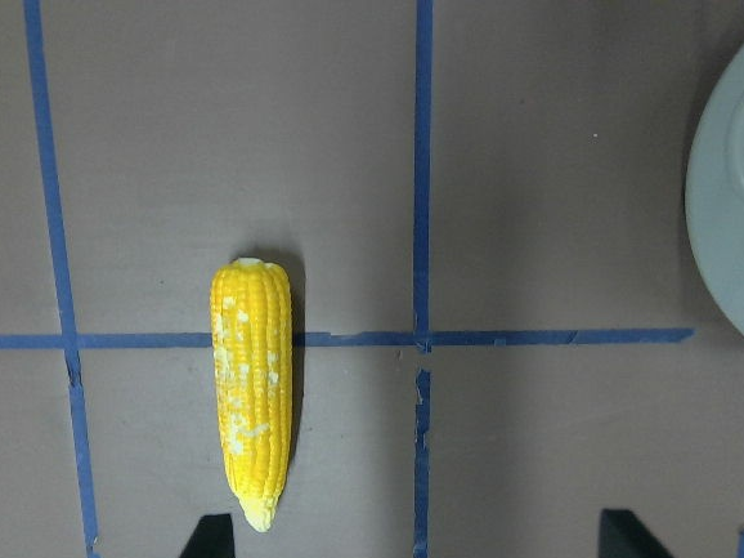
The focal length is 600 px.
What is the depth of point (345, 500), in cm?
39.4
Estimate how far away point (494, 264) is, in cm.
36.7
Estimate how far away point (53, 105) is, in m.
0.349
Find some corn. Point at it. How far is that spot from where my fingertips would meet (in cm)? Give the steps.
Where the fingertips would meet: pixel (411, 525), depth ≈ 16.0 cm
Corn: pixel (249, 289), depth ≈ 33.0 cm
Ahead = object depth − fingertip depth = 33.0 − 16.0 = 17.0 cm
Right of the fingertips ≈ -7.7 cm
Down from the fingertips ≈ -6.9 cm
Distance = √(ahead² + right² + down²) = √(17.0² + (-7.7)² + (-6.9)²) = 19.9 cm
